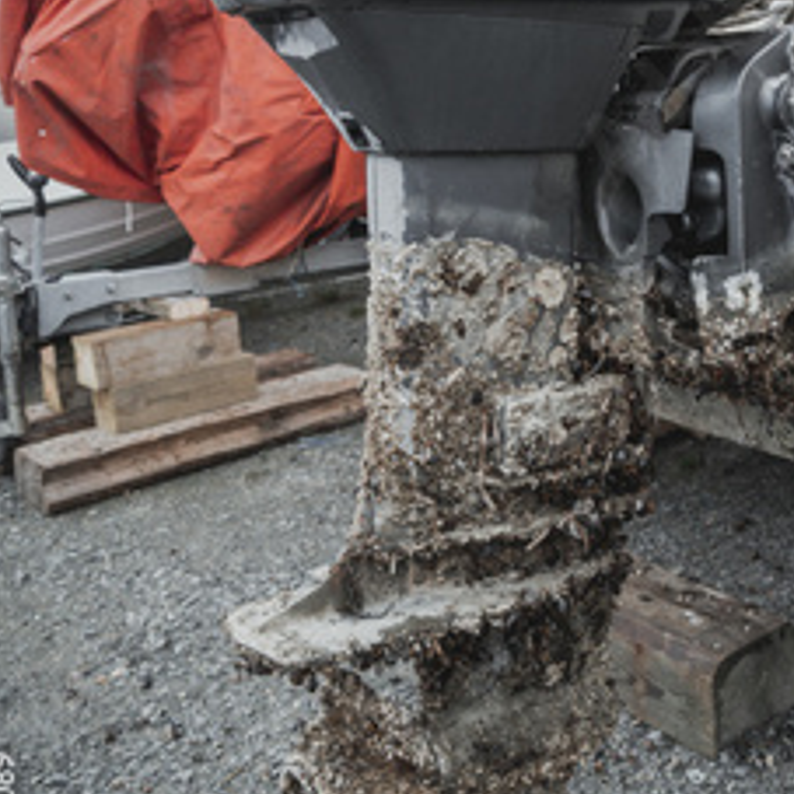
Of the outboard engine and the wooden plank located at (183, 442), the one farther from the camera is the wooden plank.
